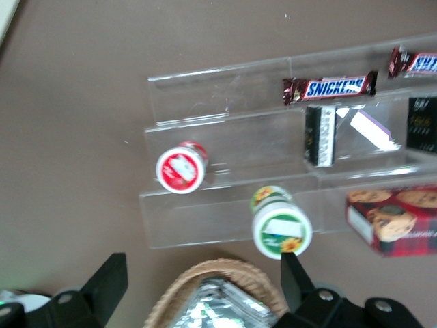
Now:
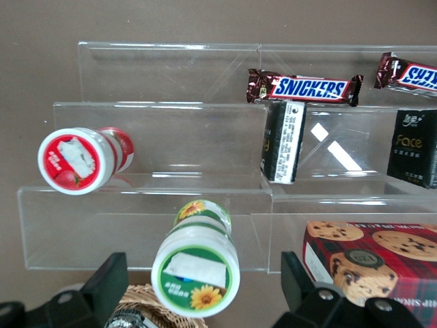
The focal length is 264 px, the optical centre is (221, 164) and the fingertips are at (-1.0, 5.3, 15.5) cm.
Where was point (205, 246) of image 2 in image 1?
[286, 213]
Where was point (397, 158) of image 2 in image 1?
[412, 135]
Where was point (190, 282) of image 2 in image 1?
[279, 237]
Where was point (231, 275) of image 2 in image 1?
[305, 229]
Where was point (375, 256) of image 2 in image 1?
[399, 208]
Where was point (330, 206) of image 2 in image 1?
[363, 178]
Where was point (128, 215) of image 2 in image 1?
[217, 204]
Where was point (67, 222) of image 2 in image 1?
[174, 214]
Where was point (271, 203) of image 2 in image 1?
[318, 182]
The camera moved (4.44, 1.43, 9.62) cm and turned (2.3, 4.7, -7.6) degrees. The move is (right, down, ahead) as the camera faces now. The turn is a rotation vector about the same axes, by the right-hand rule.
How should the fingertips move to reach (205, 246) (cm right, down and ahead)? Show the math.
Same point in image 1: (286, 213)
Lens distortion: small
Without the rotation = (286, 213) rotated by (-2.3, -4.7, 7.6) degrees = (256, 230)
Shift in x = 256 - 205 = 51 px
Pixels from centre = 256 - 221 = 35 px
Depth = (focal length * move right - pixels from centre * move ahead) / shift = (264 * 4.44 - 35 * 9.62) / 51 = (1172.16 - 336.7) / 51 = 835.46 / 51 = 16.4 cm
Right of the camera = (x - centre x) * depth / focal length = (205 - 221) * 16.4 / 264 = -1.0 cm
Down from the camera = (y - centre y) * depth / focal length = (246 - 164) * 16.4 / 264 = 5.1 cm
Offset = (right, down, depth) - fingertips = (-1.0, 5.1, 16.4) - (-1.0, 5.3, 15.5) = (0.0, -0.2, 0.9) cm
Between the fingers? maybe
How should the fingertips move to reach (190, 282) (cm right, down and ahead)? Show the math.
Same point in image 1: (279, 237)
Lens distortion: small
Without the rotation = (279, 237) rotated by (-2.3, -4.7, 7.6) degrees = (246, 253)
Shift in x = 246 - 190 = 56 px
Pixels from centre = 246 - 221 = 25 px
Depth = (focal length * move right - pixels from centre * move ahead) / shift = (264 * 4.44 - 25 * 9.62) / 56 = (1172.16 - 240.5) / 56 = 931.66 / 56 = 16.6 cm
Right of the camera = (x - centre x) * depth / focal length = (190 - 221) * 16.6 / 264 = -1.9 cm
Down from the camera = (y - centre y) * depth / focal length = (282 - 164) * 16.6 / 264 = 7.4 cm
Offset = (right, down, depth) - fingertips = (-1.9, 7.4, 16.6) - (-1.0, 5.3, 15.5) = (-0.9, 2.1, 1.1) cm
Between the fingers? no
